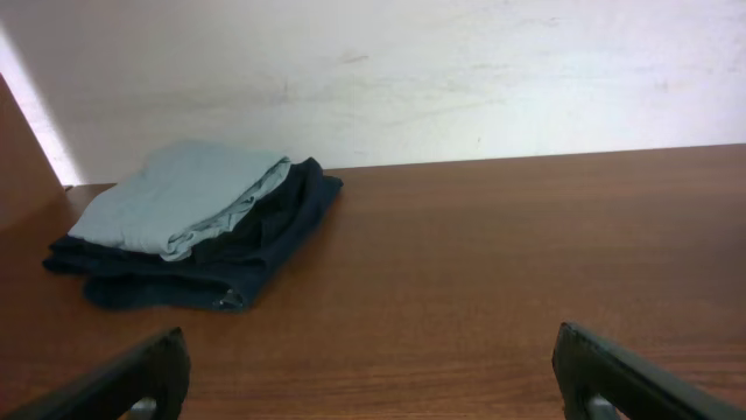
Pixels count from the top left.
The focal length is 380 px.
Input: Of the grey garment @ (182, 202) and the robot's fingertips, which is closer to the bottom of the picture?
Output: the robot's fingertips
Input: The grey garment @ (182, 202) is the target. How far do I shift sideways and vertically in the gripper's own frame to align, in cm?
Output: 21.0 left, 10.2 down
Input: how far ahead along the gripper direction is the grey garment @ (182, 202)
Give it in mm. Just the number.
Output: 304
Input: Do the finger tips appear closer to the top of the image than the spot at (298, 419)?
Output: yes
